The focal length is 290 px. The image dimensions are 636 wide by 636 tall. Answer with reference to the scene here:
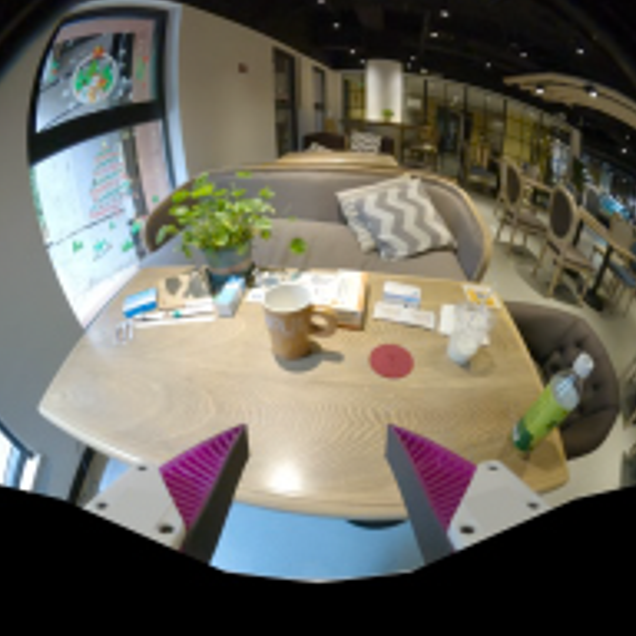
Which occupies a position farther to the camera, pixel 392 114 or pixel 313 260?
pixel 392 114

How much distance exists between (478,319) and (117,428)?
72.1 centimetres

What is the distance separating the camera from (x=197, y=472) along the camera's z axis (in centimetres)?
9.5

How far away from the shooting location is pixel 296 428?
0.447 m

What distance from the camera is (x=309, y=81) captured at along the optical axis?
3634 mm

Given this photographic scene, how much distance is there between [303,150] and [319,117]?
75.64 inches

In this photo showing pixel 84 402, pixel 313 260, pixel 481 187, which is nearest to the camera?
pixel 84 402

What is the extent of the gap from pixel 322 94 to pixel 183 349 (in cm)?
620.1

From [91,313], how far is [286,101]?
3.948 m

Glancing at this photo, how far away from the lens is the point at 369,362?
0.556 meters

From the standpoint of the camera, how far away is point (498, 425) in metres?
0.424

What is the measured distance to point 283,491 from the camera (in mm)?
364

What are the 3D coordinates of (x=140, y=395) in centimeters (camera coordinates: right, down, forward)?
(-35.3, 15.4, 48.3)

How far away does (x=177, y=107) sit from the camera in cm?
136.8

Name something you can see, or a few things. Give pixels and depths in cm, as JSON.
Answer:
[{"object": "desk", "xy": [263, 415], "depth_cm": 46.7}]

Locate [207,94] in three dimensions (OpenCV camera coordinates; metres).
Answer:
(-0.867, -1.744, 1.601)

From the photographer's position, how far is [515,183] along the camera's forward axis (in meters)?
2.175

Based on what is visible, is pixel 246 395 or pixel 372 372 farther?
pixel 372 372
